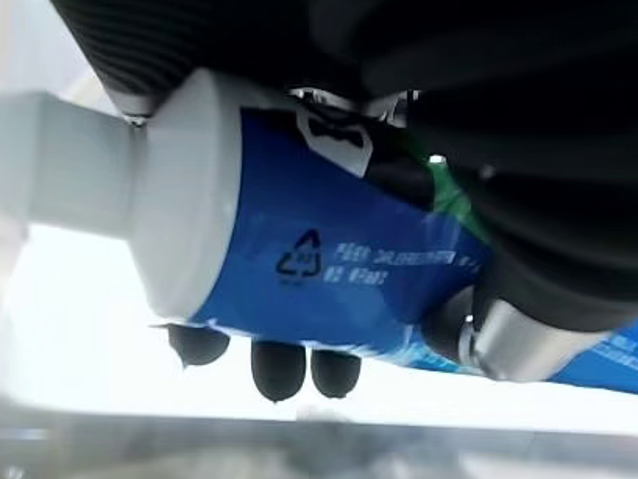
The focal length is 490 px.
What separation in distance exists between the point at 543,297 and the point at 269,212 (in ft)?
0.160

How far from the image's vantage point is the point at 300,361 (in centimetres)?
14.6

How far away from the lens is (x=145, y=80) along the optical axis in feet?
0.311

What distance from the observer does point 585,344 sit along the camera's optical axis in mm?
91

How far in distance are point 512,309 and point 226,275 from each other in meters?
0.055

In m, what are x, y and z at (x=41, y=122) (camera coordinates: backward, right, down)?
(-0.084, -0.046, -0.019)

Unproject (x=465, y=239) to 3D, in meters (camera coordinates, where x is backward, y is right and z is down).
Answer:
(-0.112, 0.034, 0.000)

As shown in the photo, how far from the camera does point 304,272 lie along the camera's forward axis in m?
0.096

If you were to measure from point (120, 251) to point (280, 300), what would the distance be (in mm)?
33

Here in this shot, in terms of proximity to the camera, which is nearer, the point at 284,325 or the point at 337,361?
the point at 284,325

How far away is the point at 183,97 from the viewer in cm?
9.1

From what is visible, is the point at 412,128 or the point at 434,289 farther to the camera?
the point at 434,289

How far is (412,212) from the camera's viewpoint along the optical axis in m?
0.104

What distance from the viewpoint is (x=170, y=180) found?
3.57 inches

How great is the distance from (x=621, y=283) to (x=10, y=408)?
0.168 metres

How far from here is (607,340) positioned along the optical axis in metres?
0.146

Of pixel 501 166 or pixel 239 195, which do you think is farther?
pixel 239 195
